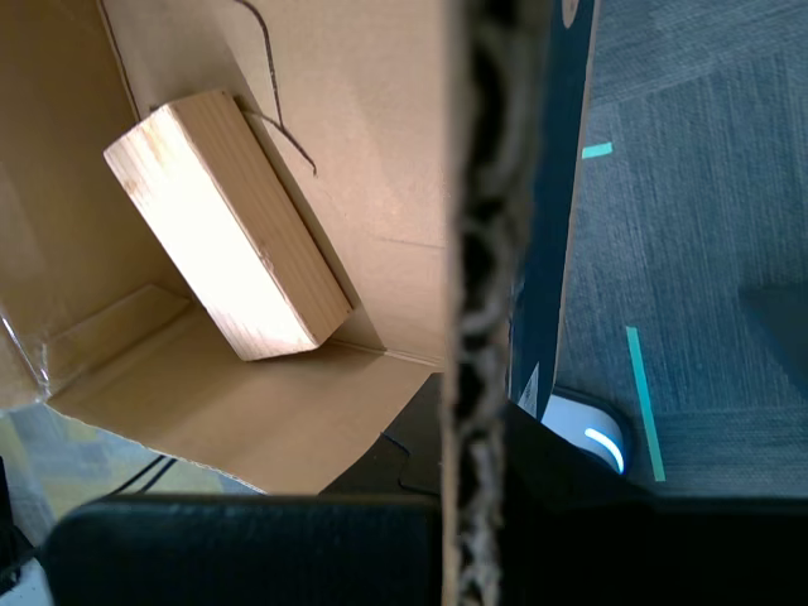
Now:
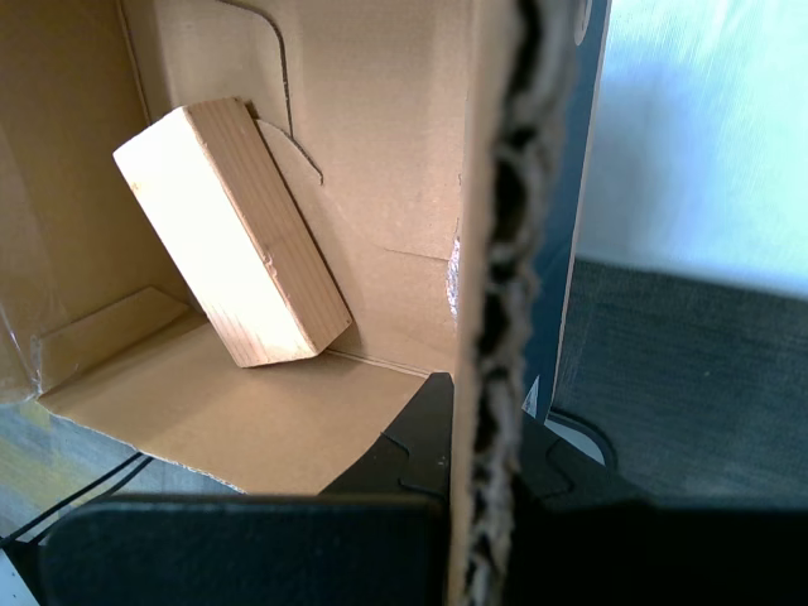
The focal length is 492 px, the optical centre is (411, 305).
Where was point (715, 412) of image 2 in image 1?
out of view
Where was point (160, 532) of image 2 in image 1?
on the gripper
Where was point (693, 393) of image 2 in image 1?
out of view
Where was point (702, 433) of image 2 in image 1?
out of view
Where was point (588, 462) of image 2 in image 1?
on the gripper
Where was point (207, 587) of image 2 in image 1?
on the gripper
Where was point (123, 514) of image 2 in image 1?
on the gripper
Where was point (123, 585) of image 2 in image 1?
on the gripper
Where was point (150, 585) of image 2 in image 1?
on the gripper
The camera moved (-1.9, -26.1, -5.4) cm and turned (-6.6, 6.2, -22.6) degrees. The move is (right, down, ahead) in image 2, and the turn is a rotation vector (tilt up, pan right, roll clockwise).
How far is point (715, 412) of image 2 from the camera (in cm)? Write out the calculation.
In image 1: out of view, so can't triangulate
Depth ≈ 32.5 cm
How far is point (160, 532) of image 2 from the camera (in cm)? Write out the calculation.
In image 1: it moves with the camera, so can't triangulate
Depth ≈ 3.4 cm
